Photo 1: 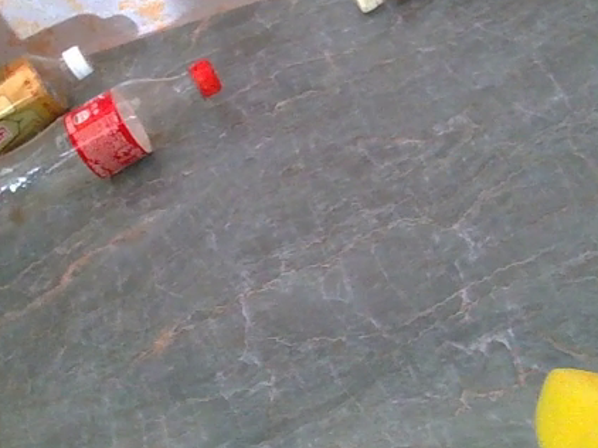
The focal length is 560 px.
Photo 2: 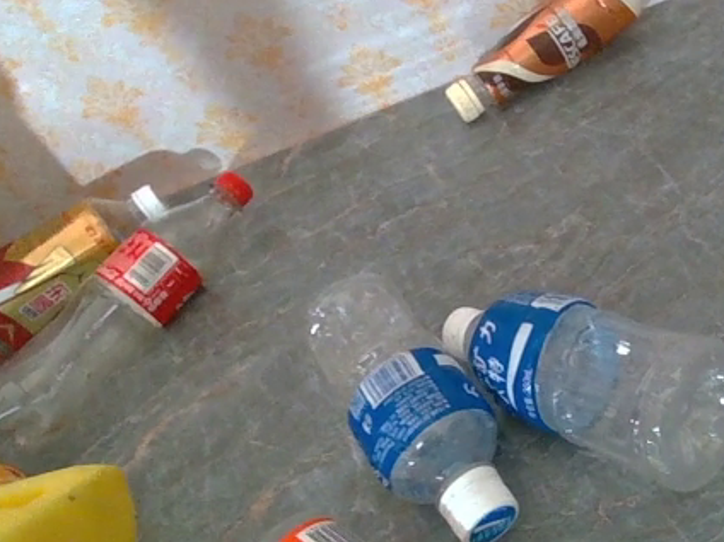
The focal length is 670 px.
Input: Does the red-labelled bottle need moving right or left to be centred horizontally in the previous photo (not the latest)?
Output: right
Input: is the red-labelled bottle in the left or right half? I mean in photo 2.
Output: left
